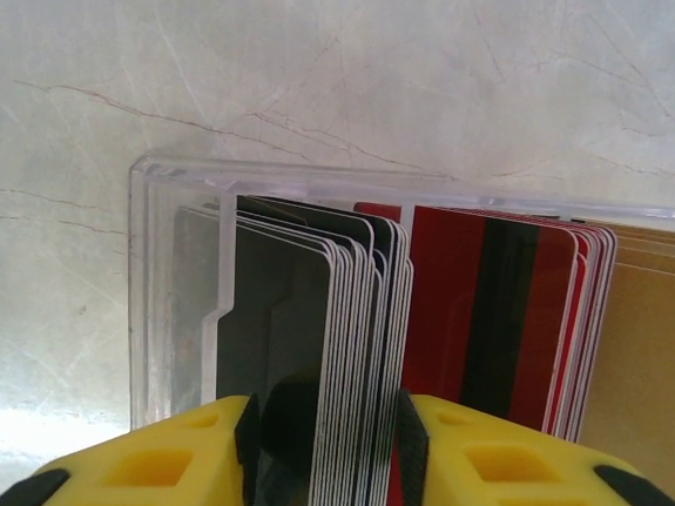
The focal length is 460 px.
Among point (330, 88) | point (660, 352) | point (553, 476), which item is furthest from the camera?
point (330, 88)

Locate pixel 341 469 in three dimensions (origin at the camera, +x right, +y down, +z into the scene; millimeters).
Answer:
(1, 39, 84)

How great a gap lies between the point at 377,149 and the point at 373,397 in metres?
0.078

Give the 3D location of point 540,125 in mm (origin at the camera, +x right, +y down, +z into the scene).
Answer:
(69, -44, 158)

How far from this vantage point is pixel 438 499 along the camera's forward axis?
63 millimetres

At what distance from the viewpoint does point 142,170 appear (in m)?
0.116

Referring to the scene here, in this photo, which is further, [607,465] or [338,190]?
[338,190]

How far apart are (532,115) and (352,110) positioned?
6.5 centimetres

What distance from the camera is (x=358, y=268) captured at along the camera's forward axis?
0.252 ft

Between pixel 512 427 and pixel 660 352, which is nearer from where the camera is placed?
pixel 512 427

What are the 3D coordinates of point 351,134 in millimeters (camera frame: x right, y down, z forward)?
(4, -35, 134)

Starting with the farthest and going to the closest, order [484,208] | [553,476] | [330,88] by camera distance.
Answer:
[484,208], [330,88], [553,476]

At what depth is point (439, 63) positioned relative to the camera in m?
0.139

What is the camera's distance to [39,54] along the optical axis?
0.336 feet

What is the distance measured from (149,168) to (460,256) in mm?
80

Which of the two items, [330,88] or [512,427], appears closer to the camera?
[512,427]

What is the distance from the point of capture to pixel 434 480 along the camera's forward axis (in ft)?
0.214

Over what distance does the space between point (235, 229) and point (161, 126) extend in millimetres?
42

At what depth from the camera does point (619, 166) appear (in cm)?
17.5

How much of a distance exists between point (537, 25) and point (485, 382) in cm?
11.8

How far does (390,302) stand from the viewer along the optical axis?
0.082 metres

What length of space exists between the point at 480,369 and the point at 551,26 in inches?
4.67

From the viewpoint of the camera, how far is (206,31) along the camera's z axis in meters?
0.114
